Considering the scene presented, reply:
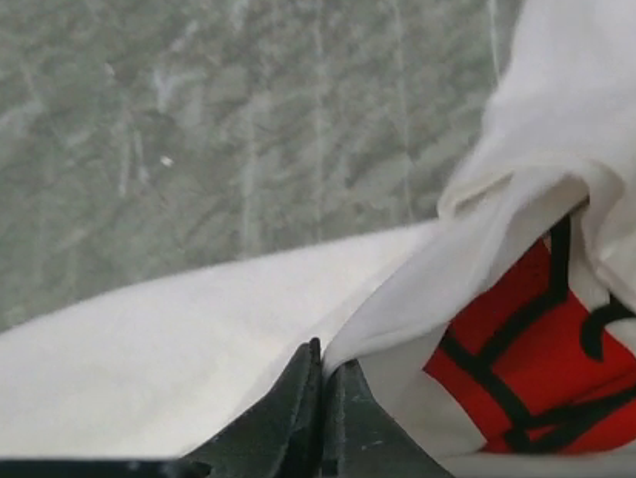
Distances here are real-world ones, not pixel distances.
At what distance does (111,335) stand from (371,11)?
17.1cm

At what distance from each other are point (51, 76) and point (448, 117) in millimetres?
177

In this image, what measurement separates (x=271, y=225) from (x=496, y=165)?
94mm

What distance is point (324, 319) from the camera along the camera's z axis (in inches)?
8.30

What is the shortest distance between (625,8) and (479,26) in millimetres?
68

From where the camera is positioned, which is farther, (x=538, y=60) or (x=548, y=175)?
(x=538, y=60)

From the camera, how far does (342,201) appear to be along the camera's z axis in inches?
9.38

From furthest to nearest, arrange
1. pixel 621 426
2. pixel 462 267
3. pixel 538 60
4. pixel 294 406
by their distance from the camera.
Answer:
pixel 538 60 → pixel 621 426 → pixel 462 267 → pixel 294 406

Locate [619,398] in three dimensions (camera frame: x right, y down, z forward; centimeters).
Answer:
(9.1, 4.8, 17.2)

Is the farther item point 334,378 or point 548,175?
point 548,175

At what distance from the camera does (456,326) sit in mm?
186

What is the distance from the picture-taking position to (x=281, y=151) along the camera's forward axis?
0.250 meters

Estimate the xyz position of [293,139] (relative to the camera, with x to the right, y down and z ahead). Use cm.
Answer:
(-1.0, -4.0, 25.1)

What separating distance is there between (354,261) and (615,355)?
92 millimetres

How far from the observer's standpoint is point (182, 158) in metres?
0.256

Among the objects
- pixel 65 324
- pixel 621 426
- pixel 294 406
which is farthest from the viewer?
pixel 65 324

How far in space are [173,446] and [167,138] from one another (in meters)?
0.127

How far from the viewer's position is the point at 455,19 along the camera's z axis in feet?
0.849

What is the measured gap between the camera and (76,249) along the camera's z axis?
0.250 meters

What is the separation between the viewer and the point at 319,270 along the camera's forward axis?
0.219 meters

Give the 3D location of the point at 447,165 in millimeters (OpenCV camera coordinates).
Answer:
(51, -28, 236)

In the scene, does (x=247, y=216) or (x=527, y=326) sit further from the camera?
(x=247, y=216)

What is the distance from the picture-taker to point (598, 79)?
18.8cm
